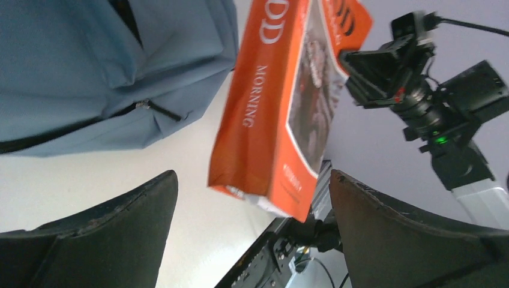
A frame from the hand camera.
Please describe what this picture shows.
Two black gripper jaws appear in front of an orange-red, box-shaped item with printed lettering, with dark fabric to the left and black equipment to the right on a pale surface.
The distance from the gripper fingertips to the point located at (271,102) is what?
about 44 mm
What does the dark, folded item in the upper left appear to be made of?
Woven fabric
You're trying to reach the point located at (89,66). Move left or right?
left
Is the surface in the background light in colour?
Yes, the surface is light in colour.
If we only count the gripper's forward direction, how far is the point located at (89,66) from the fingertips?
about 159 mm
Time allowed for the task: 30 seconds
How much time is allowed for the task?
The time allowed for the task is 30 seconds.
